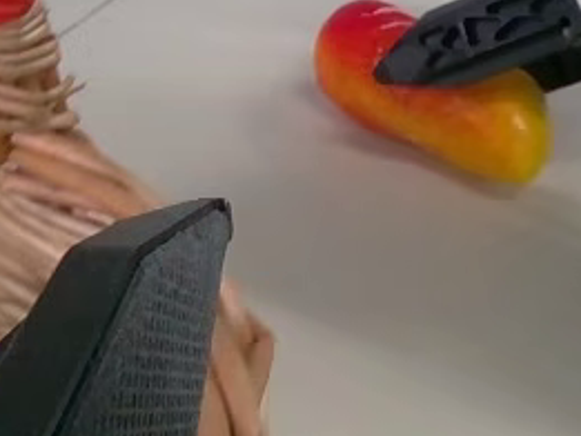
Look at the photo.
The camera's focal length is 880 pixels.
Checking: how far is point (535, 43) from my camera right now? Reply in plain English. Maybe 278 mm.
Where along the depth axis is point (127, 310), counting from the camera? Reply in plain English. Maybe 75 mm.
Now determine: point (94, 23) or point (54, 394), which is farther from the camera? Reply in plain English. Point (94, 23), by depth.
Point (45, 32) and point (539, 176): which one is nearer to the camera? Reply in plain English. point (45, 32)
How far from the camera would you say point (517, 201) is? Reply in plain English. 315 mm, roughly.
What distance is there between point (94, 23) and point (127, 310)? Reply in plain English. About 359 mm apart.
